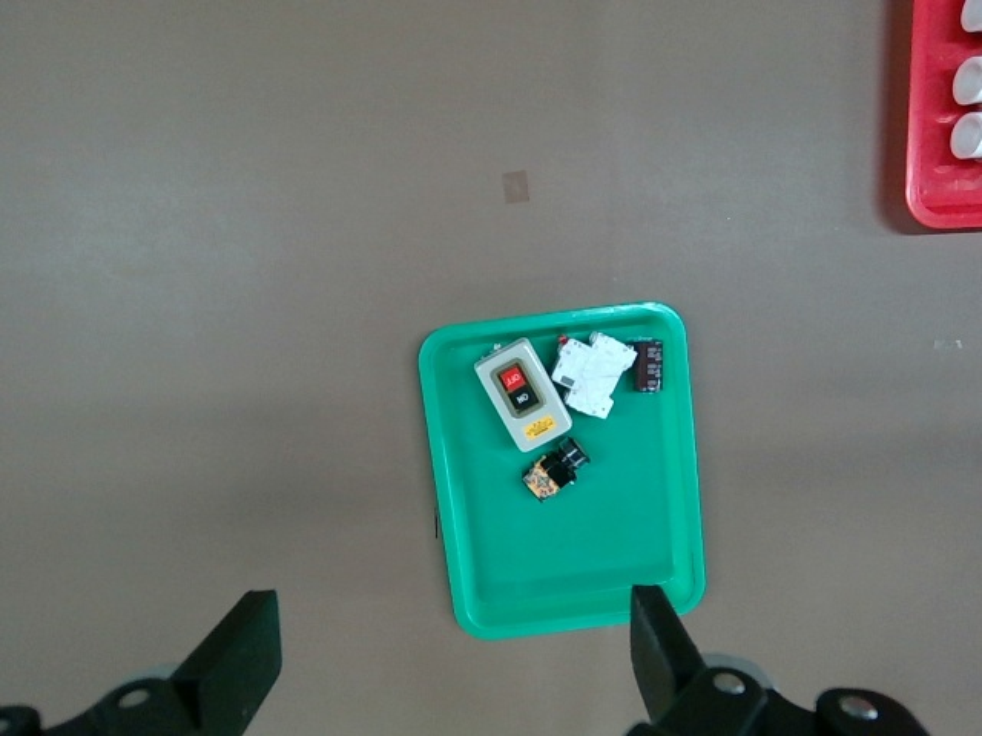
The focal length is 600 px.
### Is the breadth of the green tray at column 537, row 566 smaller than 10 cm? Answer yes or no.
No.

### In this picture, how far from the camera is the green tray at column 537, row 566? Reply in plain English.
63.9 cm or so.

